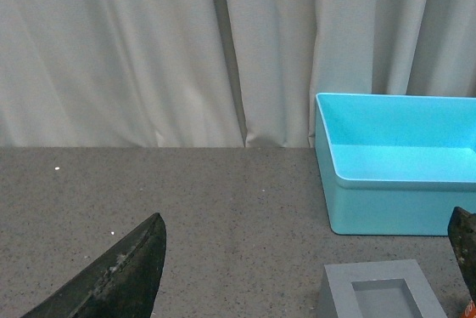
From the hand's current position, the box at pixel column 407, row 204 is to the right.
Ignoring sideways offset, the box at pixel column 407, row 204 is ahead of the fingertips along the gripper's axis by 244 mm.
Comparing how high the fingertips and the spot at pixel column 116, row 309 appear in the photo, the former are higher.
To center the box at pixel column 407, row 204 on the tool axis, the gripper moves 154 mm right and 183 mm down.
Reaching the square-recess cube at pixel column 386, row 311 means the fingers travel 90 mm right, 193 mm down and 107 mm forward.
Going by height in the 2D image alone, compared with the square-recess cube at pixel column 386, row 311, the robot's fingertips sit higher.
